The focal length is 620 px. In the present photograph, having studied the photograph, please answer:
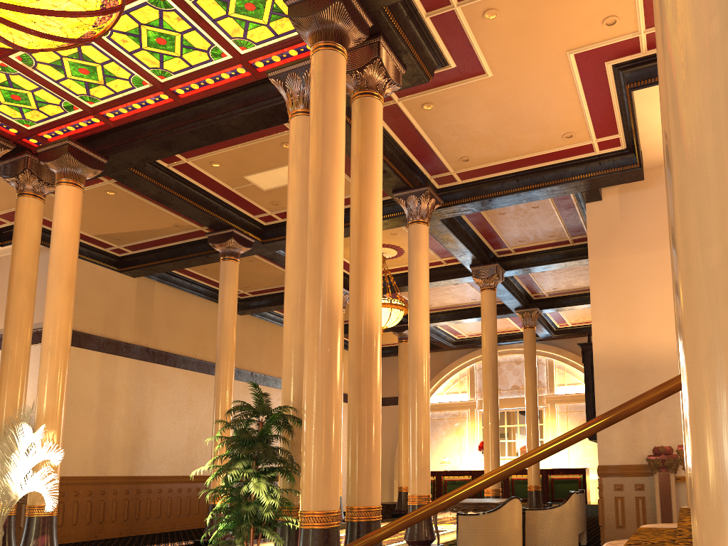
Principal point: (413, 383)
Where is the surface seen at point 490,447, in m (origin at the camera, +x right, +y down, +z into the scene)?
(1.71, 1.39, 13.37)

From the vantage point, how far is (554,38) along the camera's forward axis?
716 cm

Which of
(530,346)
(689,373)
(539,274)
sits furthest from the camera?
(530,346)

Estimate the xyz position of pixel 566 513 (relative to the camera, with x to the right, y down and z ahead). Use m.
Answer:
(2.41, 2.03, 9.59)

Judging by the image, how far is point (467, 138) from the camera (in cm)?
927

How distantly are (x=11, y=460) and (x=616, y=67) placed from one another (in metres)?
8.94

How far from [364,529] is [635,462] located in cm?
561

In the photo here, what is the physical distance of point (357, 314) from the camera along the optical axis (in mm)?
6404

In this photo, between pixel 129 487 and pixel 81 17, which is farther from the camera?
pixel 129 487

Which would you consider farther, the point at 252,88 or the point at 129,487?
the point at 129,487

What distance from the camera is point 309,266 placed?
5.73 meters

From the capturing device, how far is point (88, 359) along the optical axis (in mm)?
13148

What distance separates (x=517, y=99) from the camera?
8326 millimetres

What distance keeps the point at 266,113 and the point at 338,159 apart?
9.17 ft

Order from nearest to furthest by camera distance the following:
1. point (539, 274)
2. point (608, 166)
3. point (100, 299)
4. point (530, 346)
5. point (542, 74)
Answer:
point (542, 74), point (608, 166), point (100, 299), point (539, 274), point (530, 346)

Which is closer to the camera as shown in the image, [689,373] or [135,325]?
[689,373]

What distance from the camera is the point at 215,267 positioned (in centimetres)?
1469

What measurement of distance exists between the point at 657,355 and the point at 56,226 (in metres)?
9.22

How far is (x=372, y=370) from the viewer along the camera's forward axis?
6.33 m

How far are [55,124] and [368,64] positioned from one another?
4921 millimetres

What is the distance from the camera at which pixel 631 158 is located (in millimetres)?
9668

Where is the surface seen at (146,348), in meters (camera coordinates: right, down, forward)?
(-6.28, -0.81, 14.58)

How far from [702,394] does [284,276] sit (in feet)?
50.5
